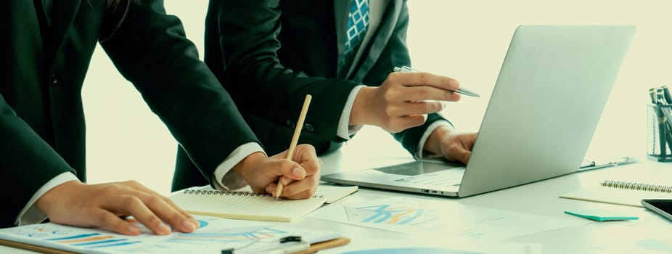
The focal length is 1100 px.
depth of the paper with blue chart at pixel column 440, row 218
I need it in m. 1.29 metres
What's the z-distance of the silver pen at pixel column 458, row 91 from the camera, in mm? 1466 millimetres
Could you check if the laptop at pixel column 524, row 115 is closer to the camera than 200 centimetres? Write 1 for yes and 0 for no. 1
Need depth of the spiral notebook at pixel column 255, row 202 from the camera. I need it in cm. 137 centimetres
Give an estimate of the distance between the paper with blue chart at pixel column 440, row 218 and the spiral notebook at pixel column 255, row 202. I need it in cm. 24 centimetres
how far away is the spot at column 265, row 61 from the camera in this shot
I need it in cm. 176 centimetres
